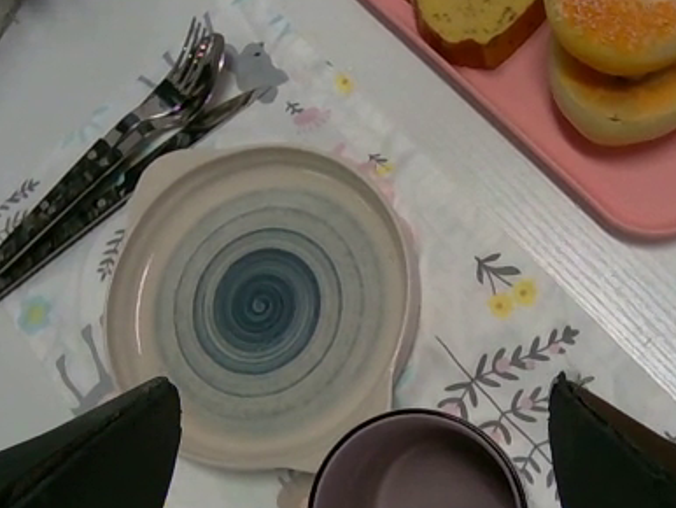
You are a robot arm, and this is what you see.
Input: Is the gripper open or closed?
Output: It's open.
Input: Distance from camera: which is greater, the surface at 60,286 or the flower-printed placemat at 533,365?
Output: the surface at 60,286
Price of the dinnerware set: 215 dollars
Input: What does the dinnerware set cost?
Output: The dinnerware set costs 215 dollars.
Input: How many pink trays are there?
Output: There is one pink tray.
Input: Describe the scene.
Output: A table setting is seen from above, with a round plate marked by a blue-grey swirl lying on a cloth printed with plants and animals. Cutlery with dark patterned handles lies beside it, and a purplish cup or bowl is partly in view at the bottom. A pink tray in the top right corner holds some bread-like items.
